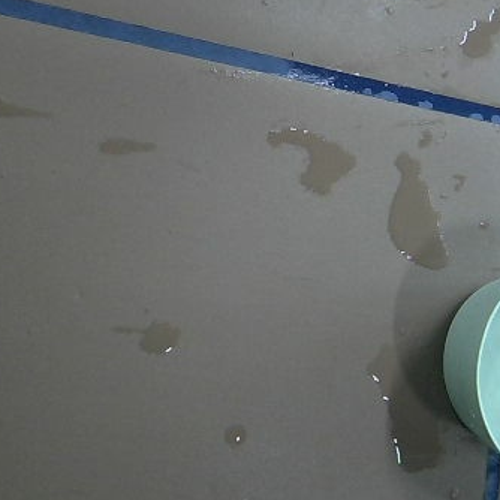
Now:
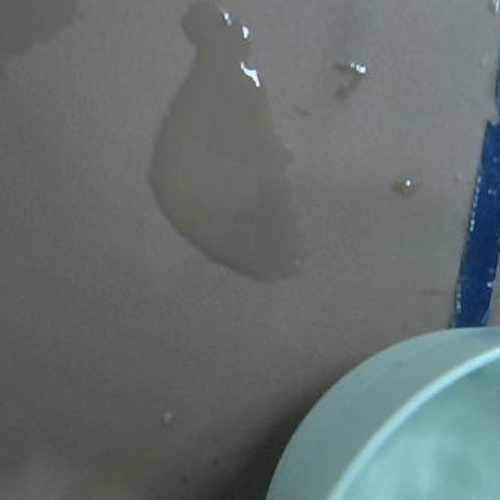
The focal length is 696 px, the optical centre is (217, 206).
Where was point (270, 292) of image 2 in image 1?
[436, 275]
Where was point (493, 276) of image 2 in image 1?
out of view
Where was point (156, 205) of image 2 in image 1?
[391, 241]
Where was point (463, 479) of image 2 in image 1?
out of view
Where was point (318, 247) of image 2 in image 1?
[452, 254]
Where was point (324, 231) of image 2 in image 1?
[454, 247]
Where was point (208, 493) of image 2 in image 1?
[420, 362]
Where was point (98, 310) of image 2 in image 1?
[373, 288]
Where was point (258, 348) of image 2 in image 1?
[433, 299]
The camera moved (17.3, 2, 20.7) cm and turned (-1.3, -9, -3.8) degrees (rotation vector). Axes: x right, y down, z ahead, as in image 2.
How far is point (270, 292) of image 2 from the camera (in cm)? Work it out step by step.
Same point in image 1: (436, 275)
Lens distortion: small
Without the rotation = (436, 275) rotated by (1.3, 9, 3.8) degrees = (558, 282)
Parallax in x = 558 - 270 = 288 px
Pixels from centre = 558 - 217 = 341 px
Depth = (focal length * move right - pixels from centre * move ahead) / parallax = (696 * 17.3 - 341 * 20.7) / 288 = (12040.8 - 7058.7) / 288 = 4982.1 / 288 = 17.3 cm
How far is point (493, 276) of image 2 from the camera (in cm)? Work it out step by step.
Same point in image 1: out of view, so can't triangulate
Estimated depth ~ 18.3 cm
